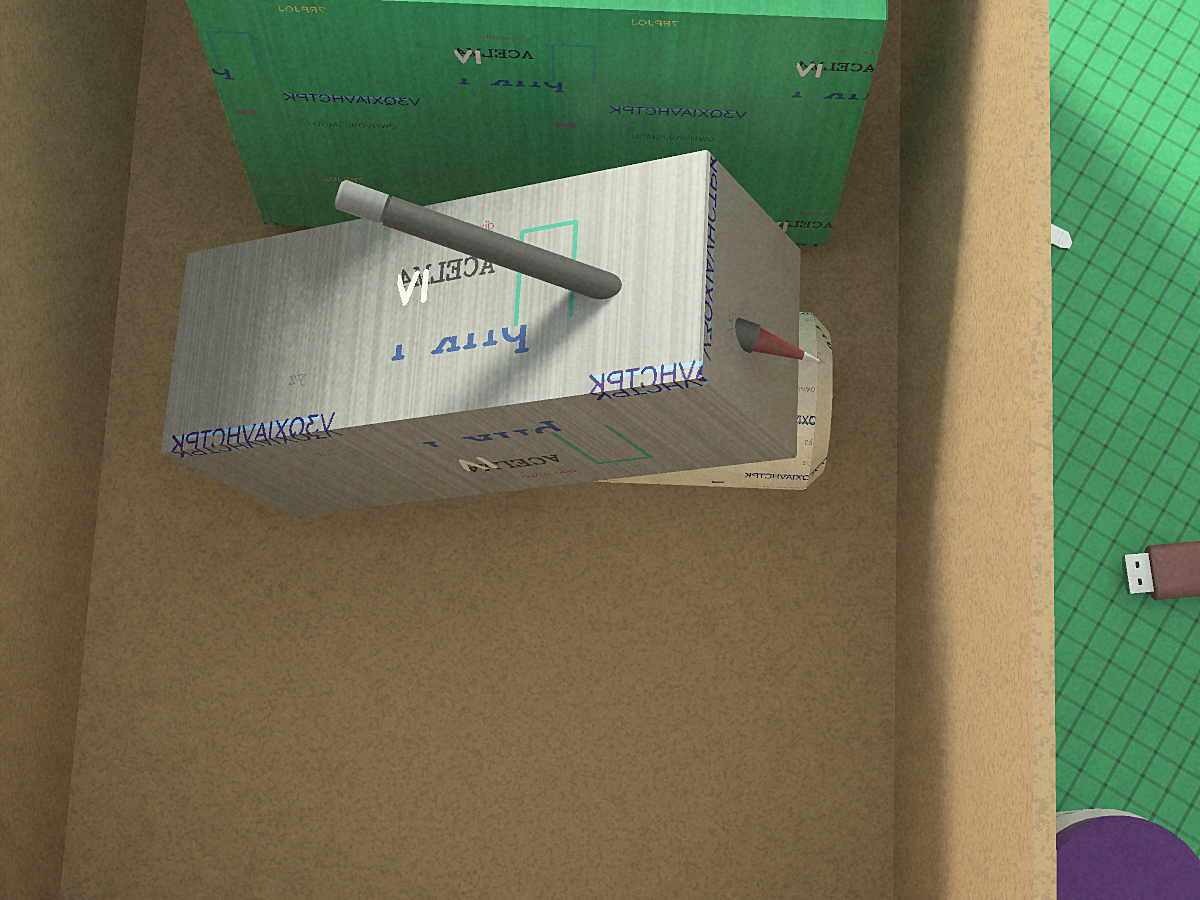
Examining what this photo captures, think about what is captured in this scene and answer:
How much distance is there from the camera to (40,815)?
2.077 feet

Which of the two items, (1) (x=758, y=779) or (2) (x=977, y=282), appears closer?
(2) (x=977, y=282)

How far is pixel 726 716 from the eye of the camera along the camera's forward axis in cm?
67.3

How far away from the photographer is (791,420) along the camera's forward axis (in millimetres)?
574

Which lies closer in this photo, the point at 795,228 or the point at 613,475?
the point at 613,475

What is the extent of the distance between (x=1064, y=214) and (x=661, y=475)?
0.19m

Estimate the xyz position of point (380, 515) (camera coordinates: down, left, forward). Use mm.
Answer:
(24, 79, 688)

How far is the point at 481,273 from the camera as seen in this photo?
565 millimetres

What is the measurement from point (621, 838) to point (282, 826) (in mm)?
119

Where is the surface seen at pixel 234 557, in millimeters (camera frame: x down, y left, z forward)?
(39, 132, 684)

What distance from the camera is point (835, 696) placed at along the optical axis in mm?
675

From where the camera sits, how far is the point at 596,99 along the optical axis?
1.997 ft

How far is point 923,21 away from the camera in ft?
2.20

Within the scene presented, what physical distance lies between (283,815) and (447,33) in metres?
0.28

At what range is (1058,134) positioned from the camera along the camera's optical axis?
722 mm

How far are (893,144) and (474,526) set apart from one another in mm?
214

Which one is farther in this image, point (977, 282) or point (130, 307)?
point (130, 307)
